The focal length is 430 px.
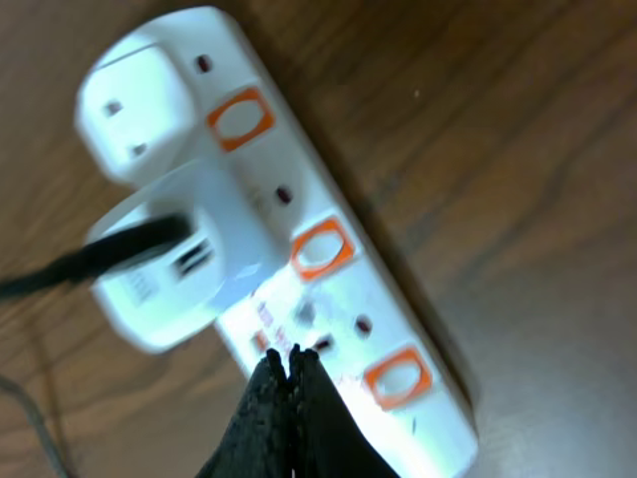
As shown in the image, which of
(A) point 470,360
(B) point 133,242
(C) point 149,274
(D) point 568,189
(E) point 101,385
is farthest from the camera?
(E) point 101,385

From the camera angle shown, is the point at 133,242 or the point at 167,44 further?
the point at 167,44

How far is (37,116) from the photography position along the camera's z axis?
0.648 feet

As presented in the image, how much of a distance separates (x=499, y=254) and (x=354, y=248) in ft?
0.17

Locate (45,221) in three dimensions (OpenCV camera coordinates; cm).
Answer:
(-14.2, -0.9, 21.1)

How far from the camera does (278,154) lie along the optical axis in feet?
0.50

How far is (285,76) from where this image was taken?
16.6cm

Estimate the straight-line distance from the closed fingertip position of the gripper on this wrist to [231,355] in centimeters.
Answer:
11.2

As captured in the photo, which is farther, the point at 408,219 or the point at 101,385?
the point at 101,385

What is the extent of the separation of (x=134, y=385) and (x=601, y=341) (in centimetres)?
20.9

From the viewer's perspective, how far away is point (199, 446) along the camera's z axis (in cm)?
21.7

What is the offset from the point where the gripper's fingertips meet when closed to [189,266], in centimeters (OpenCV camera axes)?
(-2.9, -2.6, 3.2)

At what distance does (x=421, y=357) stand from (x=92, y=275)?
0.373 feet

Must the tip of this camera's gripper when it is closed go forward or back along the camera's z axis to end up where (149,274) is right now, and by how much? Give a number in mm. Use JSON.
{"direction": "forward", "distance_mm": 35}

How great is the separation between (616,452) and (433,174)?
121mm

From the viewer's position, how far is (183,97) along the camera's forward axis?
0.481 ft

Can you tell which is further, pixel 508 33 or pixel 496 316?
pixel 496 316

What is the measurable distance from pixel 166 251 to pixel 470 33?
0.12 metres

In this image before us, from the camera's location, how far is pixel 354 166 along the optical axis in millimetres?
167

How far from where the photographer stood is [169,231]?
11.5 centimetres

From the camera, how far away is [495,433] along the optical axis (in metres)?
0.18

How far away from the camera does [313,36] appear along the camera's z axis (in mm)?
160

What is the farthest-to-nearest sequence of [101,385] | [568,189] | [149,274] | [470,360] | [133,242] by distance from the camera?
1. [101,385]
2. [470,360]
3. [568,189]
4. [149,274]
5. [133,242]

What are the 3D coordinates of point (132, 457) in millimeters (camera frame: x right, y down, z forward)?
(-105, 123, 232)

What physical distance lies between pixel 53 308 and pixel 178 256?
145 millimetres

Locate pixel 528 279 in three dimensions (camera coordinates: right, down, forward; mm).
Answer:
(75, 14, 162)

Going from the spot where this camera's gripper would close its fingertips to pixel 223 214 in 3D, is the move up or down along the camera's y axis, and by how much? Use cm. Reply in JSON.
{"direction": "up", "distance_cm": 4.1}
